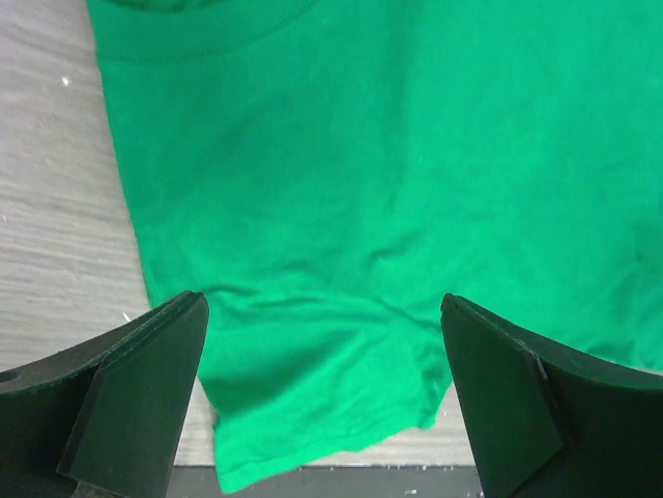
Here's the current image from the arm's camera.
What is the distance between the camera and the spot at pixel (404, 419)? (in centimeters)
About 30.9 centimeters from the camera.
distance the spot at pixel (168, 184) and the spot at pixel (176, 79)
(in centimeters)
roughly 4.7 centimeters
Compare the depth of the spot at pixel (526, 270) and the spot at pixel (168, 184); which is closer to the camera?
Going with the spot at pixel (168, 184).
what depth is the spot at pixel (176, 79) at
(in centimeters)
The camera is 17.3 centimeters from the spot at pixel (176, 79).
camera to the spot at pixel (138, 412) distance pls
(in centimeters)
That's 9.5 centimeters.
